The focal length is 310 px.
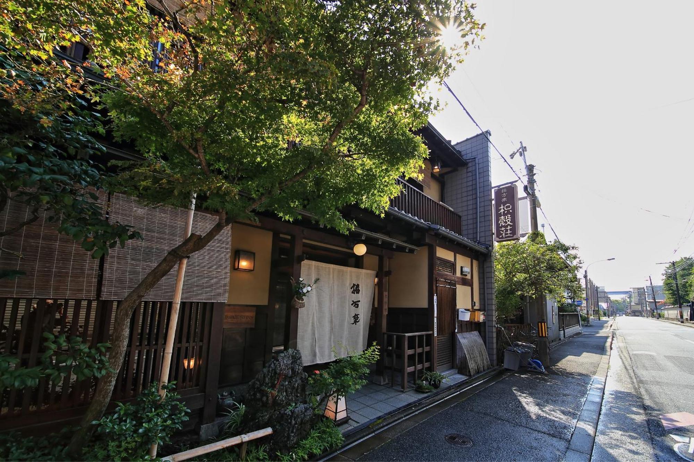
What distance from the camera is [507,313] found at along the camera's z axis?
13.6m

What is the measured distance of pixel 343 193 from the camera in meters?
4.10

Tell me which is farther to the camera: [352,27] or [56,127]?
[352,27]

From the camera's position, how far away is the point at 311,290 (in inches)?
249

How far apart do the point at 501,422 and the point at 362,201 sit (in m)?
5.34

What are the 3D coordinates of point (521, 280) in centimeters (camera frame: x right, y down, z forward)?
(719, 203, 1273)

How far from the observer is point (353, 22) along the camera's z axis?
11.3 ft

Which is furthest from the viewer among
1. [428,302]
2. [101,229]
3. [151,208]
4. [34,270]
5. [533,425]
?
[428,302]

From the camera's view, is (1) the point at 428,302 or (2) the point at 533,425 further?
(1) the point at 428,302

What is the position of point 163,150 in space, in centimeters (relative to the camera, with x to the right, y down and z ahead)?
(-205, -90, 347)

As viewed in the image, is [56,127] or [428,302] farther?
[428,302]

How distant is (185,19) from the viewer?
17.1 ft

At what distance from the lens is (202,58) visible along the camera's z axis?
2.86 metres

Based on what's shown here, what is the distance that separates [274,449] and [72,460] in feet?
7.23

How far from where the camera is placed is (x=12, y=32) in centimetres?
251

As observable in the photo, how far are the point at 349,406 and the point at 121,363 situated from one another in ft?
15.1

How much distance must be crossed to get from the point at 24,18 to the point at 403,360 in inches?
323

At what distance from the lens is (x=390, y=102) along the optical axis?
12.4ft

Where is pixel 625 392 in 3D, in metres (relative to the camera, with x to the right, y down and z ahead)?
(7.73, 4.50, 8.59)

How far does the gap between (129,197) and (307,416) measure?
3.89 meters

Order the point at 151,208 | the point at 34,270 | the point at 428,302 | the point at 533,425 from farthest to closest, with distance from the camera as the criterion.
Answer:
the point at 428,302 > the point at 533,425 > the point at 151,208 > the point at 34,270

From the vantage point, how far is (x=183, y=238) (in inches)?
171

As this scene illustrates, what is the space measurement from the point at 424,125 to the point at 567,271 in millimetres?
13348
